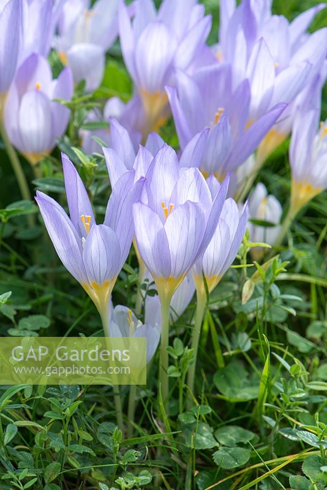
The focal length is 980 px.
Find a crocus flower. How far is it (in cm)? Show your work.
Position in the image: (92, 237)
Endpoints: (65, 155), (106, 332)
Size in pixels = √((106 - 65)² + (332 - 155)²) = 182 px
Real size ≈ 6.0 cm
Depth = focal length × real size / size in pixels = 980 × 6.0 / 182 = 32.3 cm
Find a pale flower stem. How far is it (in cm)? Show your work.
Position in the image: (116, 388)
Endpoints: (105, 305), (123, 432)
Size in pixels = √((123 - 105)² + (432 - 305)²) = 128 px
Real size ≈ 4.5 cm
Depth = focal length × real size / size in pixels = 980 × 4.5 / 128 = 34.5 cm
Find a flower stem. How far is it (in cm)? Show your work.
Position in the image: (164, 351)
Endpoints: (164, 298), (166, 412)
Size in pixels = √((166 - 164)² + (412 - 298)²) = 114 px
Real size ≈ 4.0 cm
Depth = focal length × real size / size in pixels = 980 × 4.0 / 114 = 34.4 cm
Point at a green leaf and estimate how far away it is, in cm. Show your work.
Position in the image: (236, 383)
Endpoints: (218, 370), (256, 397)
Size in pixels = √((256 - 218)² + (397 - 370)²) = 47 px
Real size ≈ 1.8 cm
Depth = focal length × real size / size in pixels = 980 × 1.8 / 47 = 37.5 cm
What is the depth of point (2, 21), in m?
0.383
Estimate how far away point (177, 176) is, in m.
0.330
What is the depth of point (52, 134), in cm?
42.5
